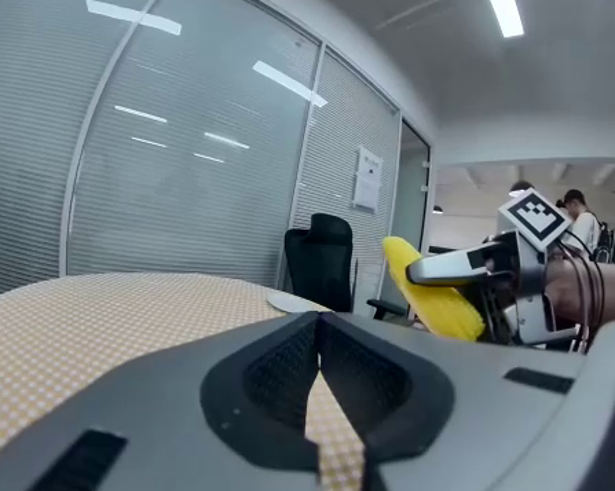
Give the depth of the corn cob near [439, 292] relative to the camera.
194mm.

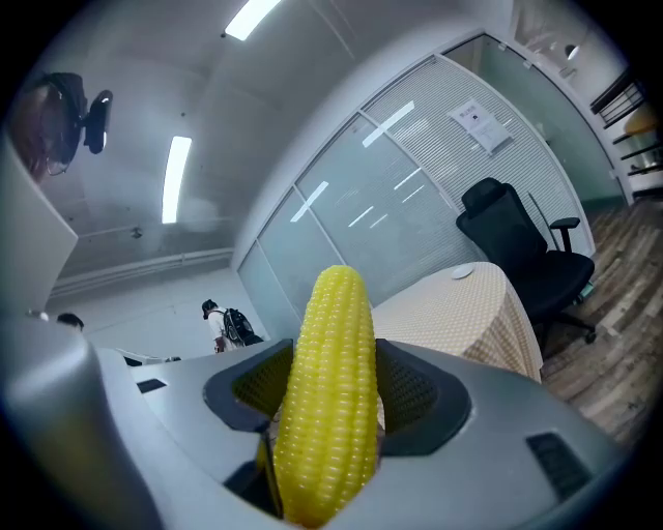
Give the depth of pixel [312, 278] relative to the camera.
1857mm.

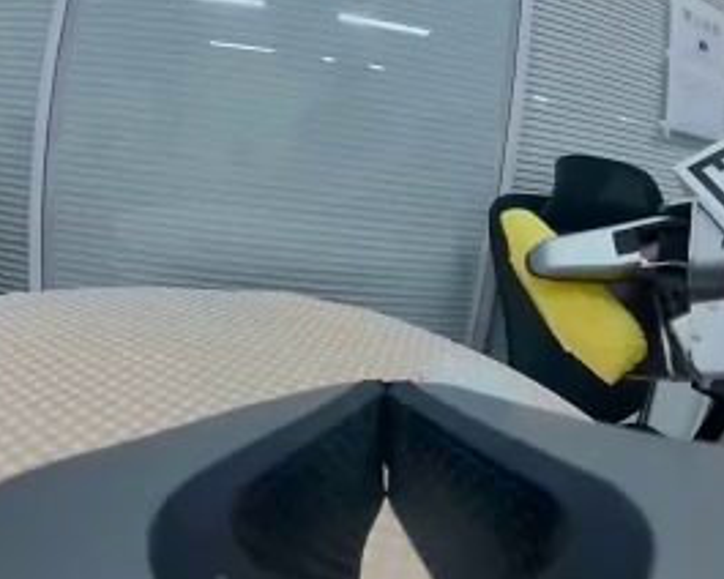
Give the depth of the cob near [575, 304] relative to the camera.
274mm.

